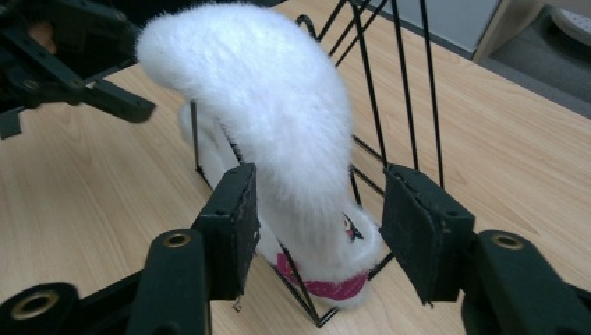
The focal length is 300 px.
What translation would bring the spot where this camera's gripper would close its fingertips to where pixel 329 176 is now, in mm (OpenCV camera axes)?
(6, -3, 16)

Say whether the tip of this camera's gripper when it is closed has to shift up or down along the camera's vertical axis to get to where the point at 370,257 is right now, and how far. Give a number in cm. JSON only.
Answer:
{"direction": "down", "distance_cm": 5.0}

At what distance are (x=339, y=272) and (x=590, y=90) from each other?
1661 millimetres

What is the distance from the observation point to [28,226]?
11.01 inches

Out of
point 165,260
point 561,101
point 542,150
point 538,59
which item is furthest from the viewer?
point 538,59

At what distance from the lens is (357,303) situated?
0.763 ft

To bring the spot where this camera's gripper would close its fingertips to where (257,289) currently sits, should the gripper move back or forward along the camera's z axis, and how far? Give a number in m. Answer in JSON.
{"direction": "forward", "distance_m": 0.133}

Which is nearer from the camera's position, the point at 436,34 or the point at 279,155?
the point at 279,155

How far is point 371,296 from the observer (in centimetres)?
24.1

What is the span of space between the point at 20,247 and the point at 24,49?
0.185 meters

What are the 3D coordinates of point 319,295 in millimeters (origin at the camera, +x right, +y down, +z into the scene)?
(18, 93, 219)

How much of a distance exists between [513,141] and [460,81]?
0.354 feet

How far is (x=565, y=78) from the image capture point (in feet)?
4.266

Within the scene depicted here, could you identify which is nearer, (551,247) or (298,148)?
(298,148)

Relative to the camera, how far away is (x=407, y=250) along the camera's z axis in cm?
8.6

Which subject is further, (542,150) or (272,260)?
(542,150)

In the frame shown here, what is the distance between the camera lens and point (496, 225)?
275 mm

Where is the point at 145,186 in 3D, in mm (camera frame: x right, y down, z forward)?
(-151, 19, 306)

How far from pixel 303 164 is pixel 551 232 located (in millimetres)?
276

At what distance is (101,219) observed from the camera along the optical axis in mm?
284

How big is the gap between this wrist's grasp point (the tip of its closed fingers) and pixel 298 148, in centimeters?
2.1

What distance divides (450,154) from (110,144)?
376 millimetres

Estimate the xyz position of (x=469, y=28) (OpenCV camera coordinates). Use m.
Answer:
(0.738, -0.587, 1.274)

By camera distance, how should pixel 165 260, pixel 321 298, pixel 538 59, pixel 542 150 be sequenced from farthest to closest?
pixel 538 59
pixel 542 150
pixel 321 298
pixel 165 260

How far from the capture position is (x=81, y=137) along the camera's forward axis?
0.348m

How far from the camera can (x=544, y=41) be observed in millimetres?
1466

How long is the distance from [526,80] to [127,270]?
5.318 ft
